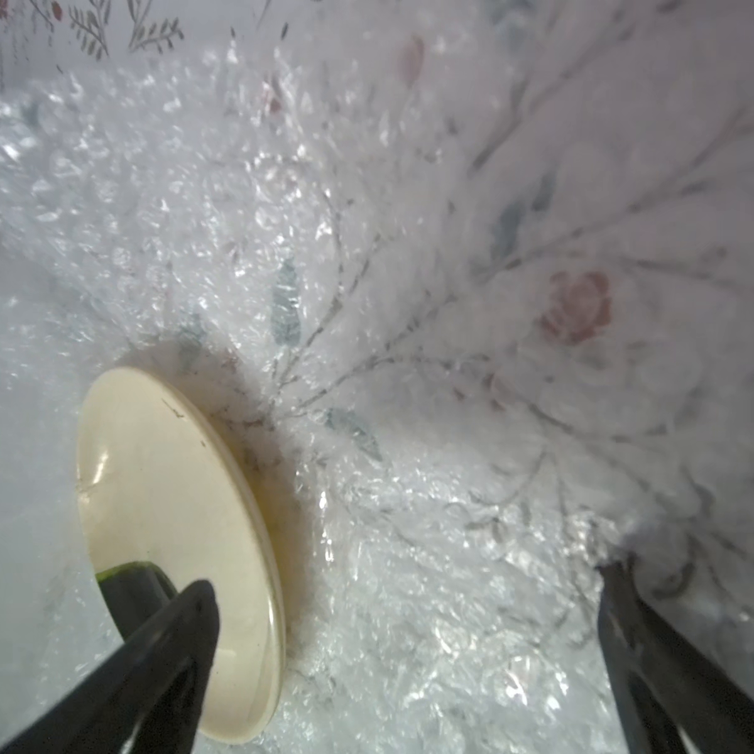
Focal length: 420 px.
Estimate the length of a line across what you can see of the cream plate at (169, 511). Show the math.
Real size ≈ 16.2 cm
Edge pixels: (97, 380), (268, 721)
Size in pixels = √((268 - 97)² + (721 - 380)²) = 381 px
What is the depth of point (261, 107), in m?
0.133
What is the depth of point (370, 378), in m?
0.126
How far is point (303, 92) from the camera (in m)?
0.123
